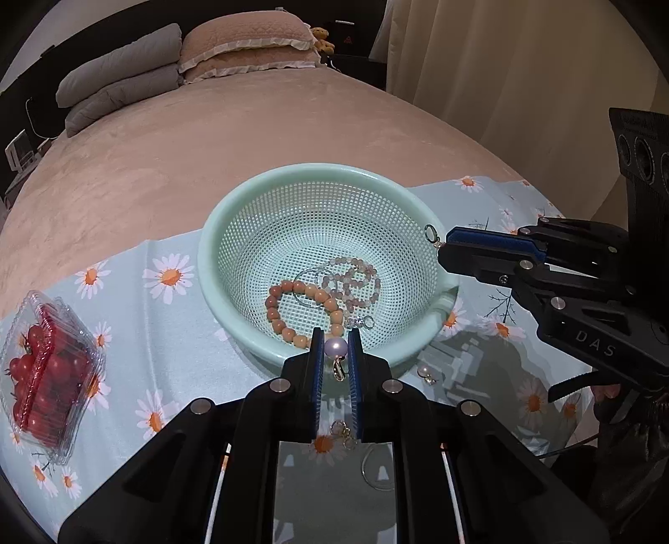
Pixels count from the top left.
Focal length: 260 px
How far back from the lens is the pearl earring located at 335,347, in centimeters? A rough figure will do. 12 centimeters, roughly.
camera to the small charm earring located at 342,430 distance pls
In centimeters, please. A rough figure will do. Roughly 18 centimeters.
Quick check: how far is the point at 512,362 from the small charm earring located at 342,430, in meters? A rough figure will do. About 0.20 meters.
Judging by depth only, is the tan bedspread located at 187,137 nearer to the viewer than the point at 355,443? no
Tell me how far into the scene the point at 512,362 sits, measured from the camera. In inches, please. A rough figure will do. That's 9 inches.
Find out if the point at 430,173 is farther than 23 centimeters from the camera yes
